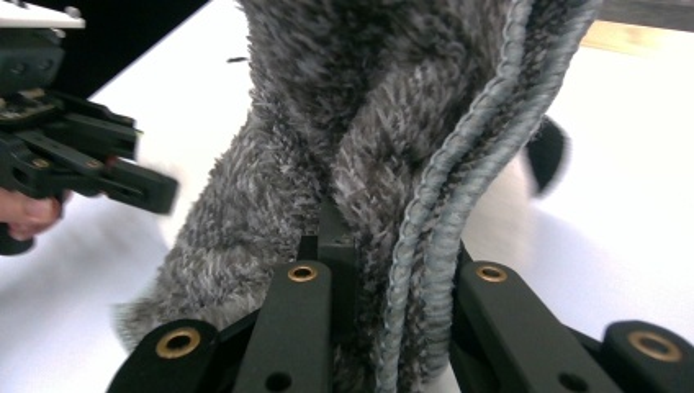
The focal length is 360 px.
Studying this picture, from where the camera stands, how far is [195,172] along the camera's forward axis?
0.341m

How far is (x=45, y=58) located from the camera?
202 mm

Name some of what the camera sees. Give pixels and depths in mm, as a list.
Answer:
- grey cloth [360,156]: 86 mm

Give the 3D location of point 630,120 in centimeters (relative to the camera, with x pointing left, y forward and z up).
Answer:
(-19.6, 24.3, 5.2)

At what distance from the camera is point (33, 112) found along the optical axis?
0.678 feet

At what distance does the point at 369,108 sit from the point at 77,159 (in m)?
0.189

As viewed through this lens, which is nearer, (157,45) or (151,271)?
(151,271)

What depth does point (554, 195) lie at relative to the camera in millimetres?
230

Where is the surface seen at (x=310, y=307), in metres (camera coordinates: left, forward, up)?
(0.006, 0.063, -0.020)

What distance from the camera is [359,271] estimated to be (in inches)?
3.34

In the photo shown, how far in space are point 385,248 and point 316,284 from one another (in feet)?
0.066

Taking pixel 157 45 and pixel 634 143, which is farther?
pixel 157 45

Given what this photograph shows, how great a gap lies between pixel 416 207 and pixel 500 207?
18.3 cm

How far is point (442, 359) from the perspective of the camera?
3.02 inches

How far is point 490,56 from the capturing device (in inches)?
2.78

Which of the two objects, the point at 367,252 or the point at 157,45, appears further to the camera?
the point at 157,45

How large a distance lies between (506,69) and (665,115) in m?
0.251

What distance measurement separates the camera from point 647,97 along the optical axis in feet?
0.814
